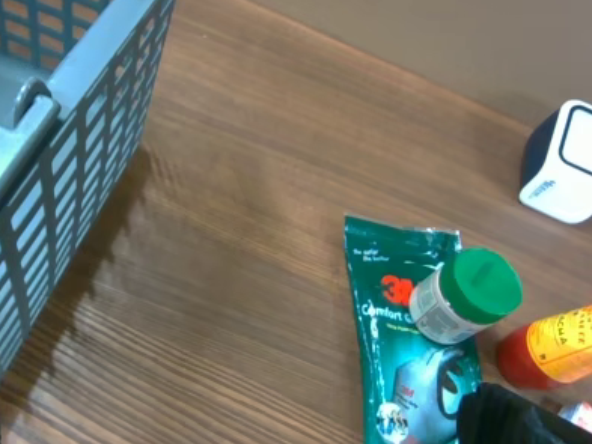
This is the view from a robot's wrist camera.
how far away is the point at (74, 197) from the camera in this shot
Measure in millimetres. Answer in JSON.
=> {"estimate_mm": 289}
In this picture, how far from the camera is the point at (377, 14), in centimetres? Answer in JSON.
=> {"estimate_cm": 68.0}
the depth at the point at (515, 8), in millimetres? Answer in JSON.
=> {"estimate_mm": 630}
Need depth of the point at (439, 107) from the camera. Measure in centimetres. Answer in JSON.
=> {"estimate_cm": 70.9}
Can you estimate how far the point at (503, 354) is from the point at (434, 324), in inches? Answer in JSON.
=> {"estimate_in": 3.6}
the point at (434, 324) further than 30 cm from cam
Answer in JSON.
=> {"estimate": true}
